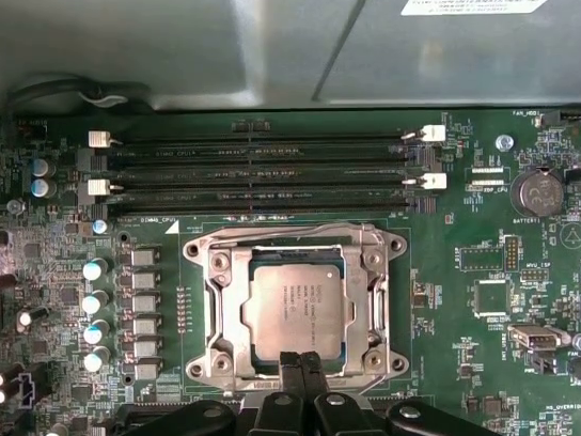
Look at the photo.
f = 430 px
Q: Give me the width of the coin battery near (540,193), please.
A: Close to 23 mm.
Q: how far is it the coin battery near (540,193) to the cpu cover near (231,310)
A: Estimated: 150 mm.
